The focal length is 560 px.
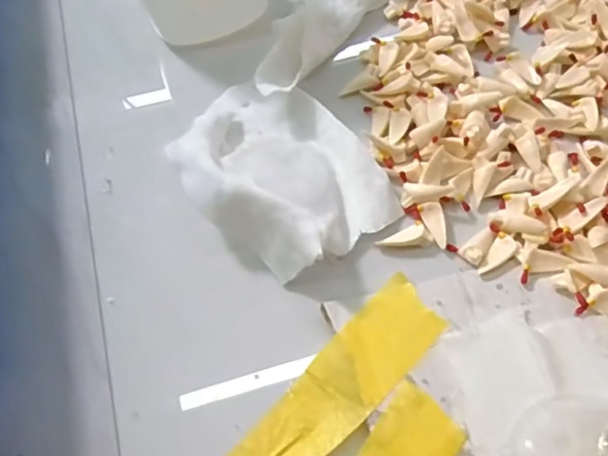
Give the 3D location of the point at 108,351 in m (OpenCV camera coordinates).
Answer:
(-0.052, 0.033, 0.152)

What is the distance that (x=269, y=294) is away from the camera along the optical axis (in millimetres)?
160

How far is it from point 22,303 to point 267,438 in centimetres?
7.5

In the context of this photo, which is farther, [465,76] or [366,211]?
[465,76]

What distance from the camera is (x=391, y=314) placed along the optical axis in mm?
153

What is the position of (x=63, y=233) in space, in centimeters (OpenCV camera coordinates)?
(-7.1, 0.2, 16.8)

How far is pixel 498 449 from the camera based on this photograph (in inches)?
5.32

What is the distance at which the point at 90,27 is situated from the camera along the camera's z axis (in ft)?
0.673

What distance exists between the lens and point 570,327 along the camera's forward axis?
14.9 centimetres

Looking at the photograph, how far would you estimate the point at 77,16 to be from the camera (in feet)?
0.680

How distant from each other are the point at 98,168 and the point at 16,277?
41mm

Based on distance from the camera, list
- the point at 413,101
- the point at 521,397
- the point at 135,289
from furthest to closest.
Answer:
the point at 413,101, the point at 135,289, the point at 521,397

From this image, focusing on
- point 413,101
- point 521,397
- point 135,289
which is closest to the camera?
point 521,397

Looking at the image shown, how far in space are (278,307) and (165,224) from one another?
0.142 ft

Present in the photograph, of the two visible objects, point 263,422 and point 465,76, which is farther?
point 465,76

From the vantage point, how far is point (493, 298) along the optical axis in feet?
0.511

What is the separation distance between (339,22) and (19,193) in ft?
0.393

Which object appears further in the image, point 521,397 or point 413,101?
point 413,101

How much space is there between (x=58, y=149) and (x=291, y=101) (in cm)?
7.6

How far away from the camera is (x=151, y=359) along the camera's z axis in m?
0.152

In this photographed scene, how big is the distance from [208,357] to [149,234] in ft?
0.137

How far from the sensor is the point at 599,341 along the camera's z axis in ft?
0.483

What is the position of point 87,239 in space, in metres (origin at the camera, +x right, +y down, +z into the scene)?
(-0.064, 0.003, 0.167)
